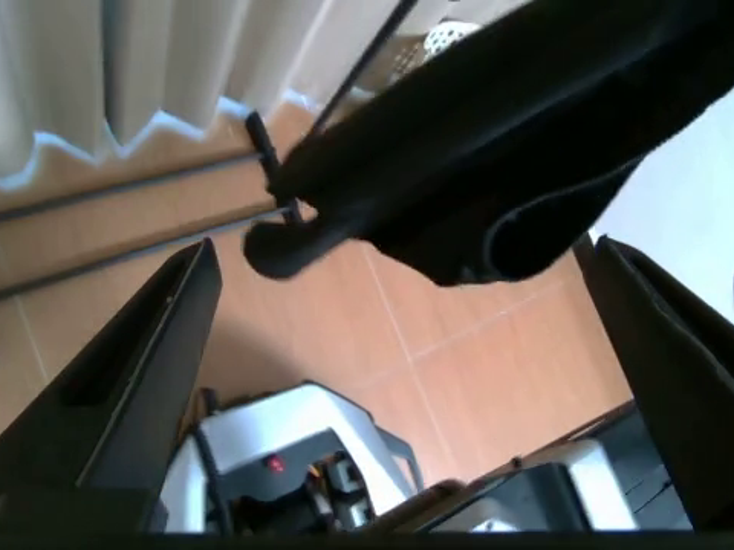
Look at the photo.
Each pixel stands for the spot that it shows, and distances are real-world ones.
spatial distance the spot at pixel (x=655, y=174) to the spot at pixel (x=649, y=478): 1300 mm
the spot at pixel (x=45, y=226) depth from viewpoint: 1131 mm
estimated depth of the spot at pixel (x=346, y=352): 1373 mm
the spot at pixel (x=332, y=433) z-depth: 1044 mm
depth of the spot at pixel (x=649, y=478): 523 mm
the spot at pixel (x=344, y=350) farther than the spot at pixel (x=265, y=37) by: 263 mm
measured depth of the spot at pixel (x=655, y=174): 1549 mm
